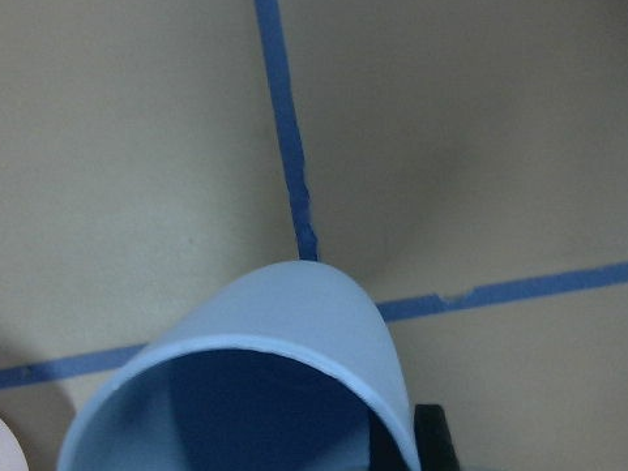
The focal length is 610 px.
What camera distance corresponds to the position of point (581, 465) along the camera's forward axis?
10.97 inches

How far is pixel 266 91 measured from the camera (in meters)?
0.262

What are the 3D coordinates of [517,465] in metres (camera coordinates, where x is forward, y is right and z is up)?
(0.281, 0.096, -0.108)

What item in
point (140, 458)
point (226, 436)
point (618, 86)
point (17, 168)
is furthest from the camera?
point (17, 168)

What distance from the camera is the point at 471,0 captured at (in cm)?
25.0

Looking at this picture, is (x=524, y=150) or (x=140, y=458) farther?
(x=524, y=150)

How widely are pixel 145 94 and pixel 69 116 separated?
0.035 meters

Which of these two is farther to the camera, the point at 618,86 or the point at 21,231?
the point at 21,231

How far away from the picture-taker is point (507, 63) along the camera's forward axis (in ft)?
0.829

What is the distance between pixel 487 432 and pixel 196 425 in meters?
0.152

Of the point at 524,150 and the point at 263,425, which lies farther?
the point at 524,150

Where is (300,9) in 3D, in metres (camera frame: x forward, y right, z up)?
(0.256, -0.005, 0.096)

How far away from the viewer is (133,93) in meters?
0.267

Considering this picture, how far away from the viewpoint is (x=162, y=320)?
0.282 metres

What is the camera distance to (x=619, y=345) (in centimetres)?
26.8

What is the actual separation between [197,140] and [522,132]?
0.141 m

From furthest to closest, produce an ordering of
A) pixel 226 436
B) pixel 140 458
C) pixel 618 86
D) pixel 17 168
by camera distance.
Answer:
pixel 17 168, pixel 618 86, pixel 226 436, pixel 140 458

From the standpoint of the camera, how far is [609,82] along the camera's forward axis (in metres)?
0.250

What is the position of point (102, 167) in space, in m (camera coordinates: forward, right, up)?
(0.273, -0.092, 0.030)

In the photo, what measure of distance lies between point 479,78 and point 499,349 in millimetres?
121

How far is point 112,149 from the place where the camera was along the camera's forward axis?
271 millimetres

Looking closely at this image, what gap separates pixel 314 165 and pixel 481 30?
3.60 inches

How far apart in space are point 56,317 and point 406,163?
173 millimetres
